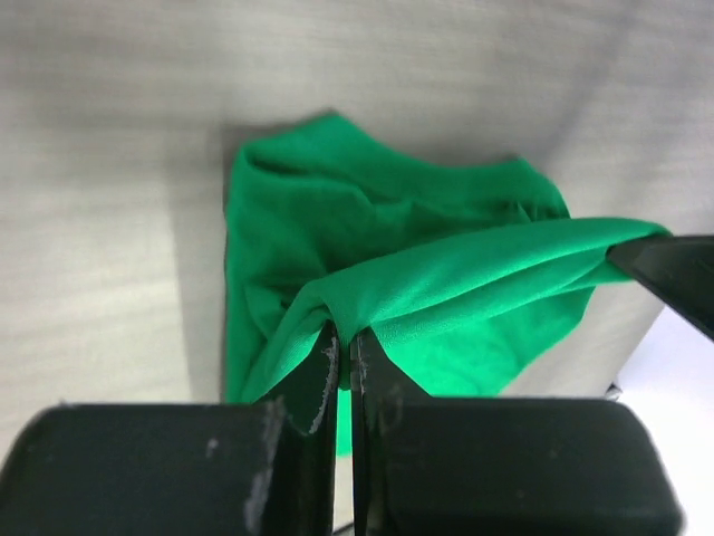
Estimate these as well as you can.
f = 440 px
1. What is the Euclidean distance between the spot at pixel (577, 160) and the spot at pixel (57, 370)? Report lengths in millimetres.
About 320 mm
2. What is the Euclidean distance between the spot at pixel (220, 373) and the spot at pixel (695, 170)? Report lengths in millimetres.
About 435 mm
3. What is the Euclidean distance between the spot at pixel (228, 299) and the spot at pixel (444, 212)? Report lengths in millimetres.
About 123 mm
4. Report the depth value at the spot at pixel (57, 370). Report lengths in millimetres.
About 190 mm
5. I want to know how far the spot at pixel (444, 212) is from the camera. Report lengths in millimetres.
About 239 mm
